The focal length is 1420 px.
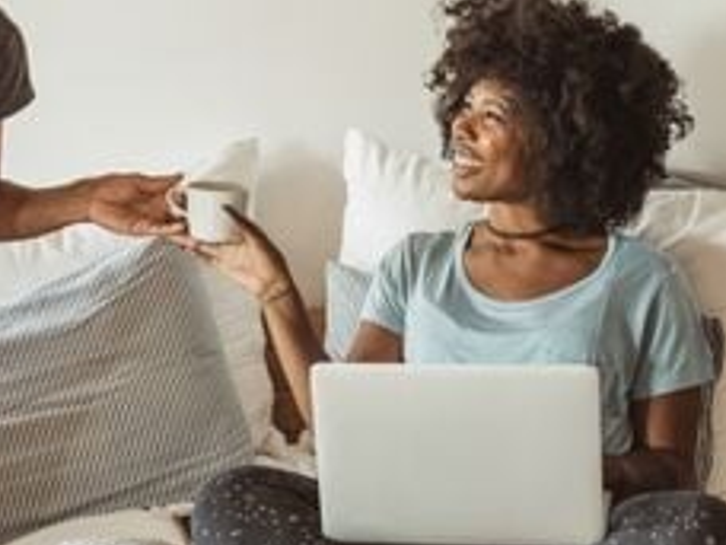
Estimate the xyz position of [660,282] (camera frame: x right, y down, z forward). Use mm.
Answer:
(365, 10, 1768)

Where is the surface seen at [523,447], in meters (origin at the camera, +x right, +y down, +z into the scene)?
(0.15, 0.17, 1.40)

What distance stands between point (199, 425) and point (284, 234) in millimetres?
469

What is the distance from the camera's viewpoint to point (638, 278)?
5.83ft

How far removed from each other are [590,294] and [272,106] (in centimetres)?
79

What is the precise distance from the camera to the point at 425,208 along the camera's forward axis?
2.15 metres

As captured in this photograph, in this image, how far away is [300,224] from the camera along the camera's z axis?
238cm

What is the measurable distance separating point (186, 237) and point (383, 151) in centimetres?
53

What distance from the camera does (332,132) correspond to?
7.71ft

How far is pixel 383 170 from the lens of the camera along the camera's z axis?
2.21m

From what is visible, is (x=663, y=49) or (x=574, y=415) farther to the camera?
(x=663, y=49)

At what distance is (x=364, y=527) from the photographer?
1.48 meters

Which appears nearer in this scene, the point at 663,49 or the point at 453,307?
the point at 453,307

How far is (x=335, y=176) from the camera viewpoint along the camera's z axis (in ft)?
7.74

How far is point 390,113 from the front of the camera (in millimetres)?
2331

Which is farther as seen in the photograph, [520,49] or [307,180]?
[307,180]

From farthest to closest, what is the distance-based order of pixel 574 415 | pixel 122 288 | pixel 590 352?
pixel 122 288 > pixel 590 352 > pixel 574 415

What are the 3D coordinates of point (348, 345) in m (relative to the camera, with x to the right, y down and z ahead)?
(-0.02, 0.10, 2.01)

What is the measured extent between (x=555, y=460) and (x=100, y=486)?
0.79 m

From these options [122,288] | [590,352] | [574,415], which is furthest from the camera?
[122,288]

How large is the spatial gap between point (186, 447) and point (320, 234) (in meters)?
0.51

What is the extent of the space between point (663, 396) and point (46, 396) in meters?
0.85

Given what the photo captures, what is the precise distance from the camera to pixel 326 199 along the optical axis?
2370 millimetres
